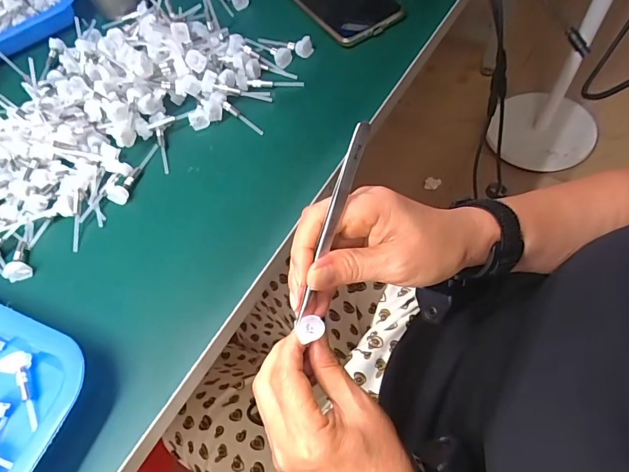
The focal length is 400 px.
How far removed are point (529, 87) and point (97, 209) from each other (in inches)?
57.23

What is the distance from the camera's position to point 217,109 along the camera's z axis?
1.287 ft

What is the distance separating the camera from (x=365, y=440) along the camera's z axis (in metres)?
0.226

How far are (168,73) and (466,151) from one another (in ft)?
3.385

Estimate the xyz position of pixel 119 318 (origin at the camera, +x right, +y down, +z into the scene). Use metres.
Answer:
(-0.152, 0.065, 0.309)

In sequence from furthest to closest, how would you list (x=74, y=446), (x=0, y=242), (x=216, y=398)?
(x=216, y=398) > (x=0, y=242) > (x=74, y=446)

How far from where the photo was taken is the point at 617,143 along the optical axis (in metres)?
1.114

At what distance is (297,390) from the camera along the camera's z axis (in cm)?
23.0

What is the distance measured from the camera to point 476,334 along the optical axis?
0.348 m

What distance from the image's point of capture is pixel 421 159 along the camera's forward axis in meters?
1.217

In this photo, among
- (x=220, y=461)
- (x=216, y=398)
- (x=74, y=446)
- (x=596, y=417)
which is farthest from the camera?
(x=216, y=398)

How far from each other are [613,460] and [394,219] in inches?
6.67

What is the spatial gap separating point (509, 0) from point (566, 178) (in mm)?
485

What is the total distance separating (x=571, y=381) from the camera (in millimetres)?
237

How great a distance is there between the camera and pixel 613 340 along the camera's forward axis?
230 mm

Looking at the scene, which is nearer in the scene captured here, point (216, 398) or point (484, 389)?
point (484, 389)

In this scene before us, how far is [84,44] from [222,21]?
15.2 cm

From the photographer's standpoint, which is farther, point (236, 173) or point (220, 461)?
point (220, 461)

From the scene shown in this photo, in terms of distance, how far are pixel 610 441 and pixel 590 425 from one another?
0.012m

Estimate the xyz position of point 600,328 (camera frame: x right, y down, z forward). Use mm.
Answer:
(173, 57, 240)

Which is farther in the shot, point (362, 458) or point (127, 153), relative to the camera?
point (127, 153)

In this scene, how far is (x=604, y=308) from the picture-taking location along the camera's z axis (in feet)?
0.809

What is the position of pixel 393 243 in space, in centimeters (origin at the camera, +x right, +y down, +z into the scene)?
(4.9, 0.5, 24.9)
